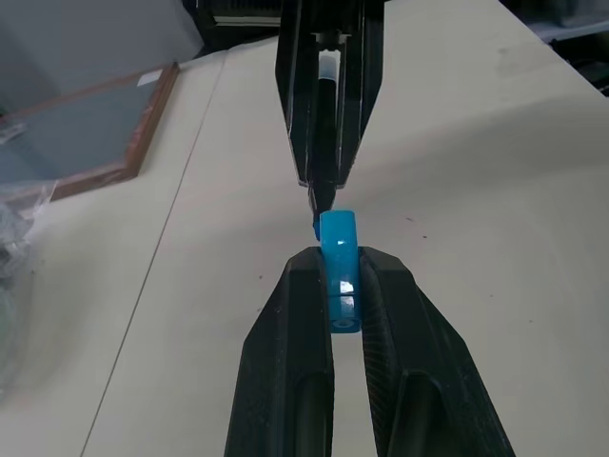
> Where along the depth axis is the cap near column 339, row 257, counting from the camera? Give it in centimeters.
9.5 centimeters.
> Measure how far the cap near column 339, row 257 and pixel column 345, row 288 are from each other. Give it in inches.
0.3 inches.
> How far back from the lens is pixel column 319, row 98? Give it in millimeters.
124 millimeters.
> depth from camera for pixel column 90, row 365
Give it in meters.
0.251 meters.
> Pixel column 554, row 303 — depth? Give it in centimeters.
19.5 centimeters.
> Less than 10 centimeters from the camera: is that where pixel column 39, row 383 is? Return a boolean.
False
